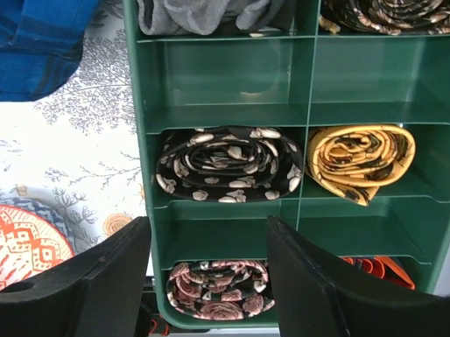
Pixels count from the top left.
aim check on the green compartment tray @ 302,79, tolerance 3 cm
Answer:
no
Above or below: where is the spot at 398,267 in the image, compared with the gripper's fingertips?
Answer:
Below.
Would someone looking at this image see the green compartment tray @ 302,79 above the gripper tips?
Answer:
Yes.
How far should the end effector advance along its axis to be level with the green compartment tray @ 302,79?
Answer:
13.7 cm.
